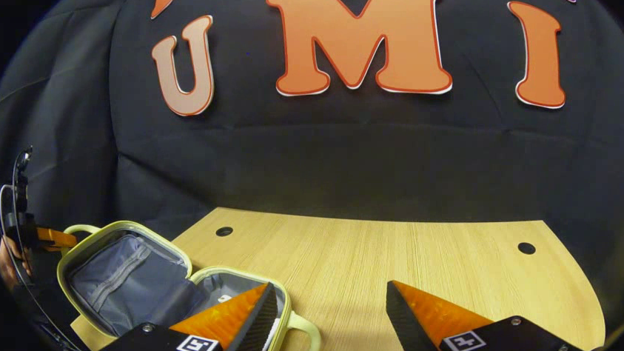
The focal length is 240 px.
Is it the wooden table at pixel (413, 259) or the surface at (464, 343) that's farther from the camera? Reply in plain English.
In this photo, of the wooden table at pixel (413, 259) and the surface at (464, 343), the more distant one is the wooden table at pixel (413, 259).

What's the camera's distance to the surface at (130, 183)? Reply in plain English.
The z-distance from the camera to the surface at (130, 183) is 76.7 centimetres.

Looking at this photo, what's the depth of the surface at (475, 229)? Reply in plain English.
In camera coordinates, the surface at (475, 229) has a depth of 51.4 centimetres.

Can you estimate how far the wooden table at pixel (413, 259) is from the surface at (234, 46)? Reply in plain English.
As the crow flies, the surface at (234, 46) to the wooden table at pixel (413, 259) is 70.6 centimetres.

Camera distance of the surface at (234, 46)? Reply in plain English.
The z-distance from the camera to the surface at (234, 46) is 47.8 centimetres.

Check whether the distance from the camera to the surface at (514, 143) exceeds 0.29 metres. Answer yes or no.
Yes.

